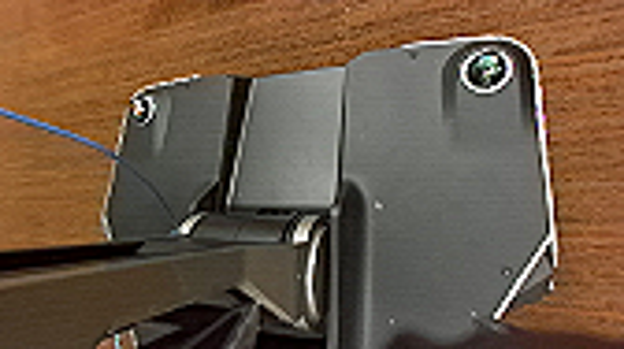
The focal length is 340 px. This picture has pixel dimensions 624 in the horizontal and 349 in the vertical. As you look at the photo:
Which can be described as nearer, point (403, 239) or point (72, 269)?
point (72, 269)

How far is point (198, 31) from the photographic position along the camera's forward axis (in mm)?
900

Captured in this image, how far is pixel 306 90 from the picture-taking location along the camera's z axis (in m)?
0.535

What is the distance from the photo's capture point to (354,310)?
0.388 m

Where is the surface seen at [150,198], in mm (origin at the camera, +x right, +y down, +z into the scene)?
(-260, 39, 542)

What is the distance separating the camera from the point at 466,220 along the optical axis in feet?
1.243

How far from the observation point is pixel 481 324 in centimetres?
35.1

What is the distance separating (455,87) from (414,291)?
249 millimetres

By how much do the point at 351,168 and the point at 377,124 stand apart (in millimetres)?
68

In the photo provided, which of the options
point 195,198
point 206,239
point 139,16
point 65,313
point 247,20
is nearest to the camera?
point 65,313

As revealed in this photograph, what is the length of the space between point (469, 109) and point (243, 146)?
1.085 ft

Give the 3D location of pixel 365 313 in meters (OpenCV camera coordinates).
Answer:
(0.063, 0.160, 0.384)

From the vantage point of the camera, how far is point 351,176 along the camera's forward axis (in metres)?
0.429

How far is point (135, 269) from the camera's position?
17.7cm

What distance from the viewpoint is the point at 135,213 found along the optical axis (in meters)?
0.546

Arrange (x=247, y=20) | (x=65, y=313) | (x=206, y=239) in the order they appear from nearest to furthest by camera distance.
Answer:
(x=65, y=313)
(x=206, y=239)
(x=247, y=20)

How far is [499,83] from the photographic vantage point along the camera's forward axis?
1.288 feet

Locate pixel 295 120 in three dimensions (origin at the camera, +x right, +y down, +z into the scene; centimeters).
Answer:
(-2.5, -8.4, 52.3)

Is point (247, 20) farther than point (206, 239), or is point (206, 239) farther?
point (247, 20)

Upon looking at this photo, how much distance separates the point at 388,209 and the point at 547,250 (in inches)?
6.64

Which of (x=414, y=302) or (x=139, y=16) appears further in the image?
(x=139, y=16)

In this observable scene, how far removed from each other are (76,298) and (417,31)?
23.67 inches

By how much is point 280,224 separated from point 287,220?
0.010 m
